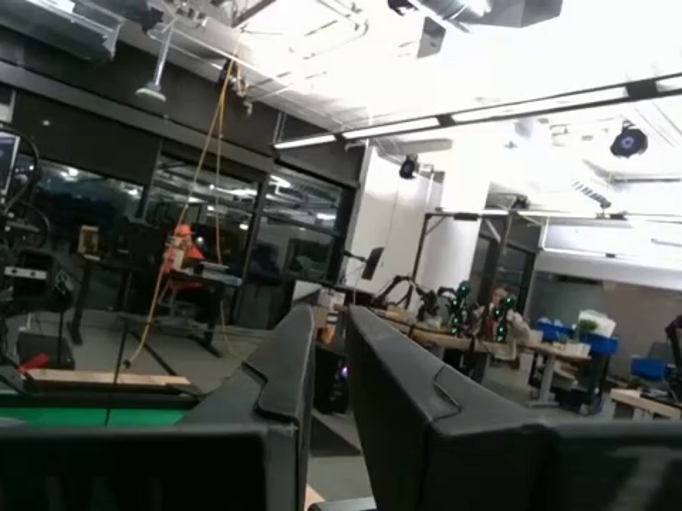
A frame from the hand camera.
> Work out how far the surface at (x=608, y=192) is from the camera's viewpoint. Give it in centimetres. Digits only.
511.6
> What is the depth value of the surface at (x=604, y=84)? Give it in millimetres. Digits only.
2544
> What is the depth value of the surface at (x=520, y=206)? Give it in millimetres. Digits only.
5447
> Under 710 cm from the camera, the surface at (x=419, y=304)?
Yes.
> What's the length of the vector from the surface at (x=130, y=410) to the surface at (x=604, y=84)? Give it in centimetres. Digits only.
275.1
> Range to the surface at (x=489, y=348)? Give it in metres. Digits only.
3.631
